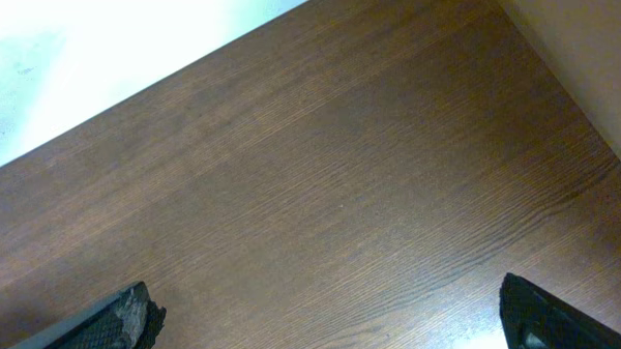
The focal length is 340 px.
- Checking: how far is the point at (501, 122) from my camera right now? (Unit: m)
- 0.440 m.
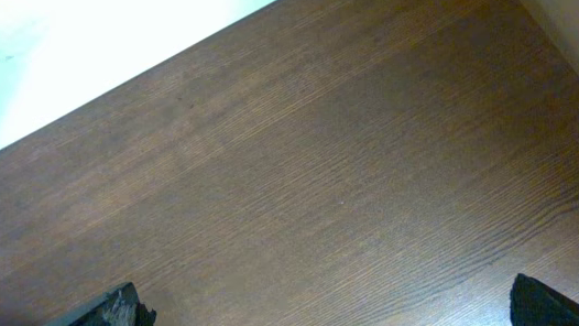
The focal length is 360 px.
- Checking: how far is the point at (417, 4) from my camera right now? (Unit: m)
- 0.467 m.
